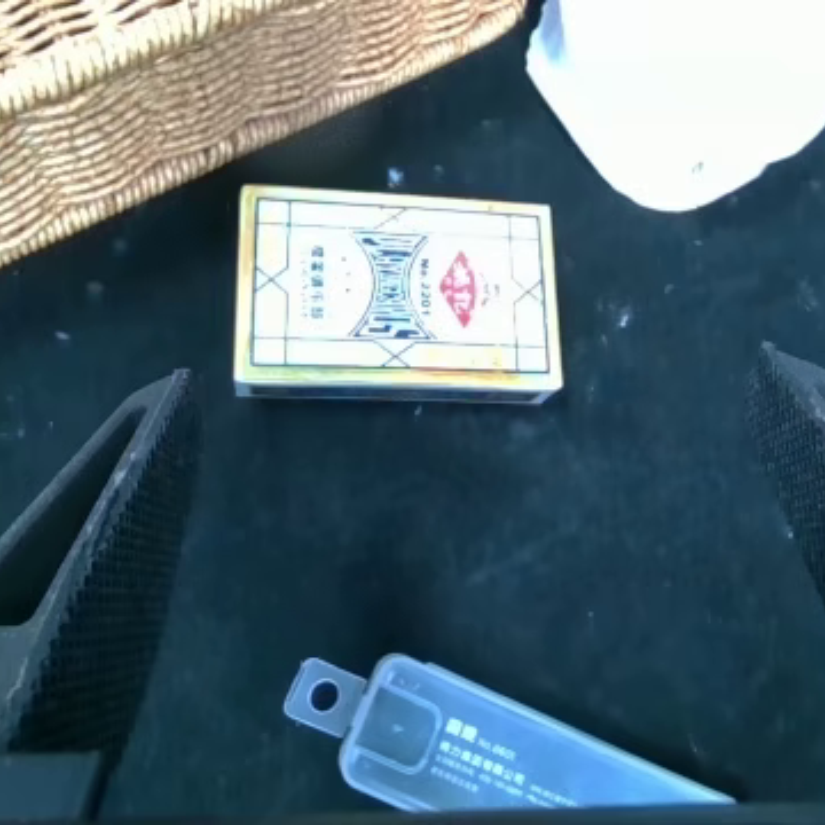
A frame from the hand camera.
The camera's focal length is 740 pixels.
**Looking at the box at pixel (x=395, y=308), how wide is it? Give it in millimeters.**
63 millimeters

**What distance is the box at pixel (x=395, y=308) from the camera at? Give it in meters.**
0.218 meters

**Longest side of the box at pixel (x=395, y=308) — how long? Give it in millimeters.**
94 millimeters

